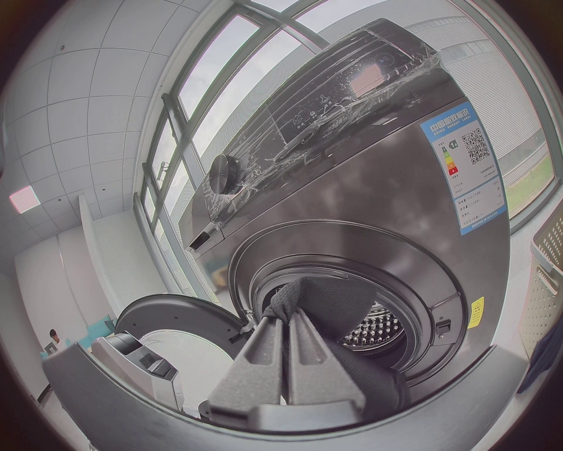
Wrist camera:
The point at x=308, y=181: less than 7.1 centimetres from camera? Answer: No
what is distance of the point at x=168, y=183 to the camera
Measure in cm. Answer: 190.5 centimetres
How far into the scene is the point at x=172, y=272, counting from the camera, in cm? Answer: 264.0 centimetres
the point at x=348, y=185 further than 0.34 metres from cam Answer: No
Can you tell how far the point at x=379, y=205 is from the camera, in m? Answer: 0.130 metres
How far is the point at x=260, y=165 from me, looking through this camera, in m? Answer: 0.175 metres
